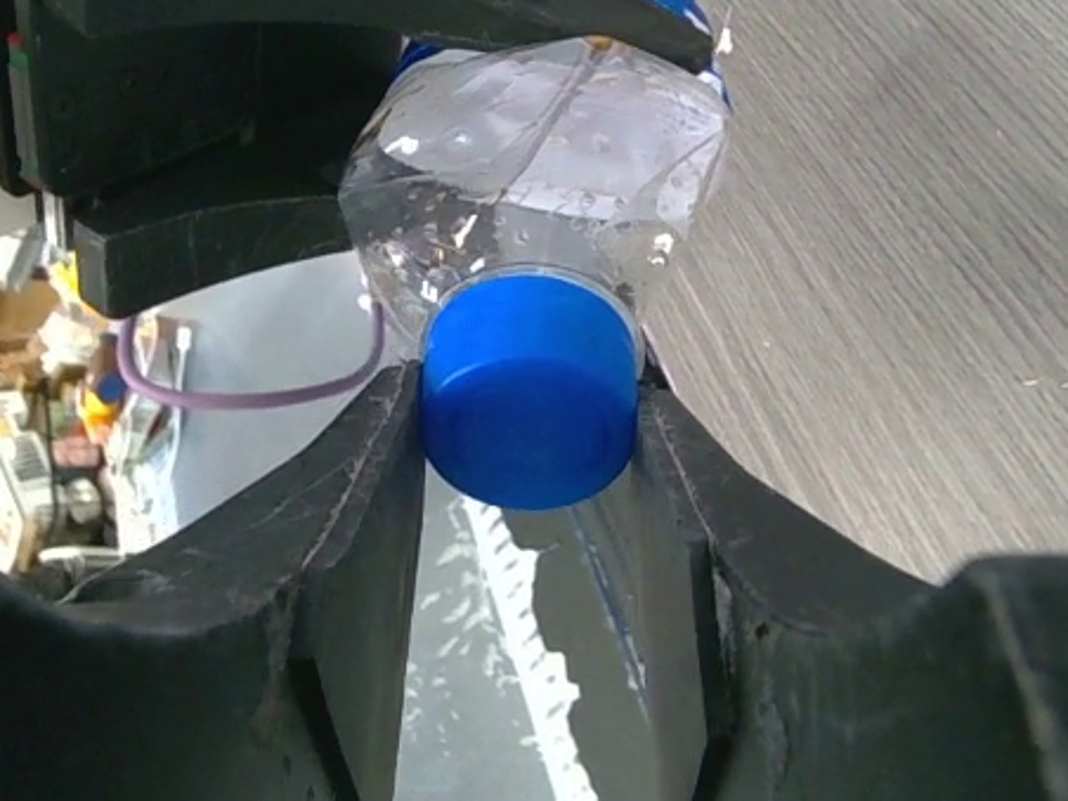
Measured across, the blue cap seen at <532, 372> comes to 2.8 centimetres.
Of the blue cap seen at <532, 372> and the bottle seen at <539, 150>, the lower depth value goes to the blue cap.
